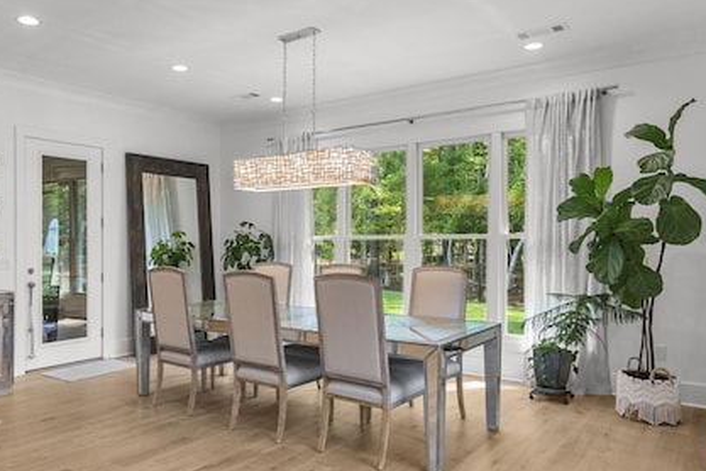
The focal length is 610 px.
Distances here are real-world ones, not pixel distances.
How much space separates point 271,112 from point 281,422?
414 centimetres

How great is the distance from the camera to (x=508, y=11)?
4.10 metres

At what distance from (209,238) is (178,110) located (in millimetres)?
1533

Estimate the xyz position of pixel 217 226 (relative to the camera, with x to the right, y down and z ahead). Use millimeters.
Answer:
(-1693, -116, 7452)

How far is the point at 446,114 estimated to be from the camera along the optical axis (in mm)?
5934

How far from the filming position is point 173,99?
6237 mm

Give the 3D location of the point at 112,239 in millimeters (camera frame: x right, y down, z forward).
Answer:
(-2534, 44, 6188)

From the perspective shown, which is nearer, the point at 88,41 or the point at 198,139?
the point at 88,41

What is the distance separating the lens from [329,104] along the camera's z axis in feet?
21.6

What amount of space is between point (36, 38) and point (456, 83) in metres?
3.60

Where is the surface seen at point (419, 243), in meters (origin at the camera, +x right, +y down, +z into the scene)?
(0.65, 0.08, 6.22)

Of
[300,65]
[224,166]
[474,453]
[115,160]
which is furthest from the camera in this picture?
[224,166]

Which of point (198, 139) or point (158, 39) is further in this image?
point (198, 139)

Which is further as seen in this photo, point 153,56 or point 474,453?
point 153,56

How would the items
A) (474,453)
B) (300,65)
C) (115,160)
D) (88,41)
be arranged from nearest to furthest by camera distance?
(474,453)
(88,41)
(300,65)
(115,160)

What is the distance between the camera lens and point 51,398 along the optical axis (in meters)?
4.55

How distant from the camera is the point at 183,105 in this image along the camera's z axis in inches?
258

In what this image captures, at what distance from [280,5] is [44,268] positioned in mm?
3512

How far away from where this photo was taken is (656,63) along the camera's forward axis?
16.4ft

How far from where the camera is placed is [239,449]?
357 cm

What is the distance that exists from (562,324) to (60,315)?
4560 mm

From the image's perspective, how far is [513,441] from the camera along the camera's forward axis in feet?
12.9

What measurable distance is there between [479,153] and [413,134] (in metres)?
0.69
